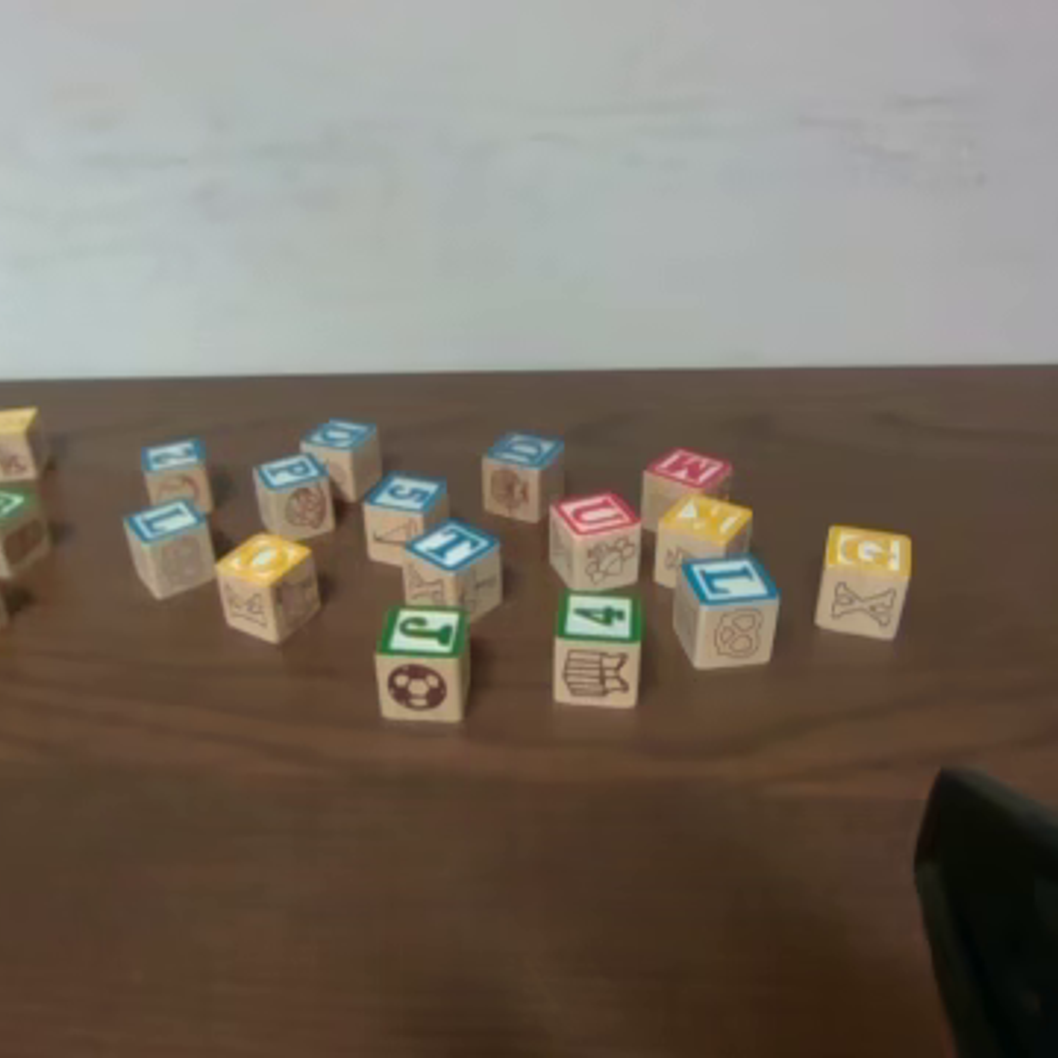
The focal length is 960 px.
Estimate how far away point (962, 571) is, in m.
0.41
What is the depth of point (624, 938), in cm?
26.9
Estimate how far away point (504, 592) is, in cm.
41.4
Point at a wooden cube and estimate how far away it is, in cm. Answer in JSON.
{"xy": [427, 630], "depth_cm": 34.7}
